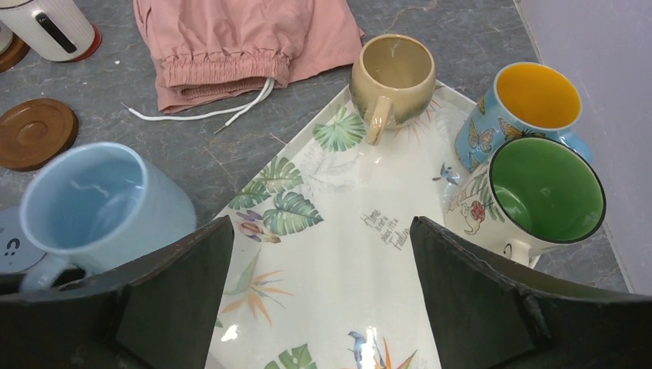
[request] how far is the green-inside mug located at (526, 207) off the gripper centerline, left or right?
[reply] right by 23.2 cm
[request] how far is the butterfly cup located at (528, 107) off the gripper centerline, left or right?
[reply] right by 22.6 cm
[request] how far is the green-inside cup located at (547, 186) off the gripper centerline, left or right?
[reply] right by 22.9 cm
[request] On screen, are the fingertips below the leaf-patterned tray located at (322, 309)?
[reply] no
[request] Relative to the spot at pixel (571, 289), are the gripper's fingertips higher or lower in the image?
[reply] higher
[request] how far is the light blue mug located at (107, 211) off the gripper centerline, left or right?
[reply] left by 19.8 cm
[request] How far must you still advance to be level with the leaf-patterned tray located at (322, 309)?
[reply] 3.9 cm
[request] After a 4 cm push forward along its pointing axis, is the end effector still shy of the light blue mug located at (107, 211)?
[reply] yes
